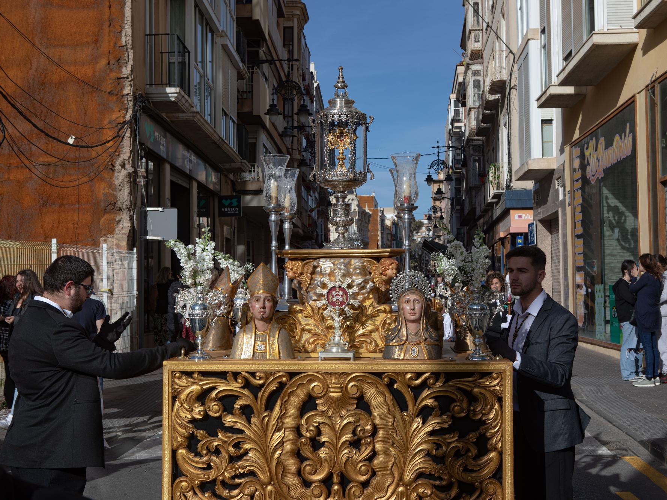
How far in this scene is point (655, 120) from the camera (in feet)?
40.6

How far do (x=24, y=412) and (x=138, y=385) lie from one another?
28.1 ft

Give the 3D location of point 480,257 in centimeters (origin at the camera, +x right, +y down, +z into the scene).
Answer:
(104, 5, 519)

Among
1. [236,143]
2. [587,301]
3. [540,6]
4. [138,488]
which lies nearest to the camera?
[138,488]

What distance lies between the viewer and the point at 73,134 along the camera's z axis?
48.3ft

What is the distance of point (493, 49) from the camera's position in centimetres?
3106

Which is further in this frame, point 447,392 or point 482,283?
point 482,283

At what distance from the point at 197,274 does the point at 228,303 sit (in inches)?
13.4

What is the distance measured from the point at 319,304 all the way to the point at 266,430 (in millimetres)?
1096

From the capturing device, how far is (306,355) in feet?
16.0

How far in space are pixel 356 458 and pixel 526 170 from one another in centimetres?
1830

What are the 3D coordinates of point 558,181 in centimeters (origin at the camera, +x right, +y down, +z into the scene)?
(617, -189, 2004)

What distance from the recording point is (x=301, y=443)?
399cm

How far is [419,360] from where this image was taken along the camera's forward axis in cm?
401

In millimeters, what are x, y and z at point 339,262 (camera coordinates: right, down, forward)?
(40, 87, 5168)

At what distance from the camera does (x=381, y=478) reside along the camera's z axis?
395 cm

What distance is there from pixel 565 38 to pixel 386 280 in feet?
42.1

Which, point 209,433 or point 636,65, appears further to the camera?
point 636,65

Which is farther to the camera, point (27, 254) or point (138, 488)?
point (27, 254)

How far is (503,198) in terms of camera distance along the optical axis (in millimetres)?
27615

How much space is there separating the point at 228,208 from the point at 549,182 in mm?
9961

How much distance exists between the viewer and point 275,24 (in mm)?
33314

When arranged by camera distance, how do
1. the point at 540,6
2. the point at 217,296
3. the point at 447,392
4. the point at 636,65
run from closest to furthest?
the point at 447,392, the point at 217,296, the point at 636,65, the point at 540,6
